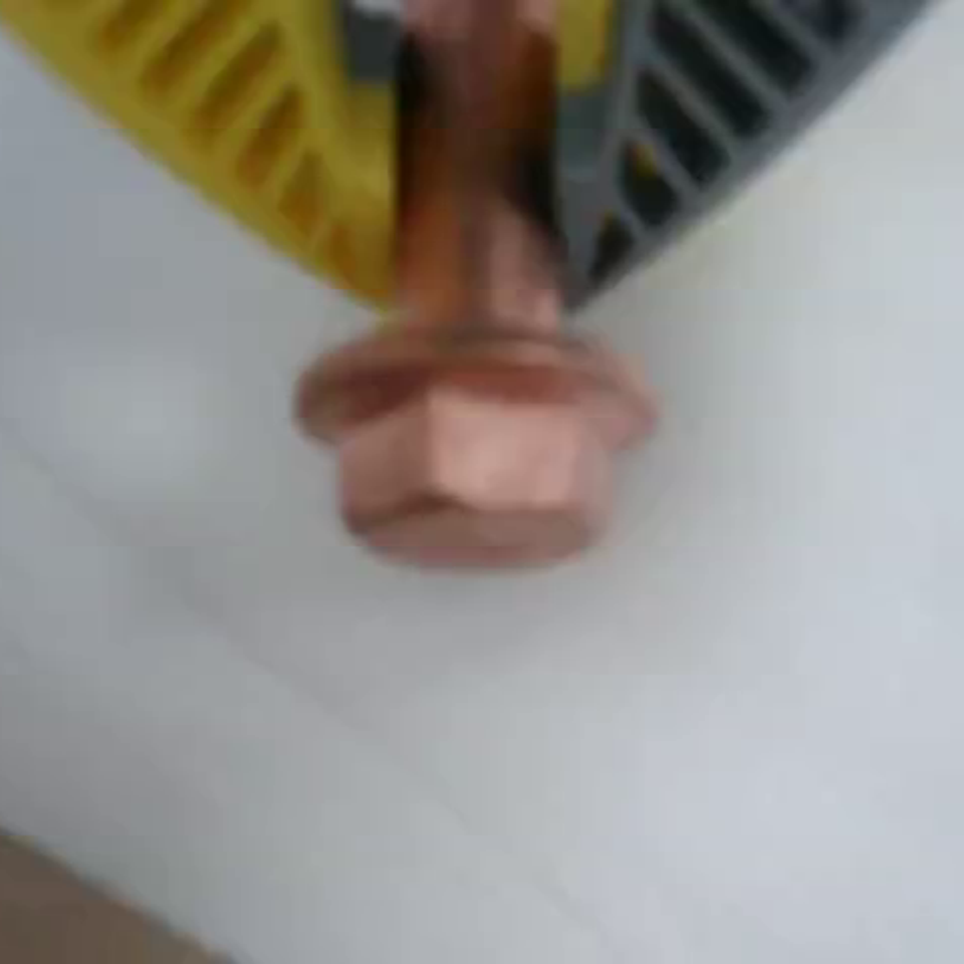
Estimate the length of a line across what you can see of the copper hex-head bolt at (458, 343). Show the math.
Actual span ≈ 5.0 cm
Edge pixels: (401, 104), (512, 565)
Apparent span = √((512 − 401)² + (565 − 104)²) = 474 px
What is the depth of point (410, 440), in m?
0.09
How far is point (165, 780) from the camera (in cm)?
11.9
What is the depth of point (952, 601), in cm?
13.1
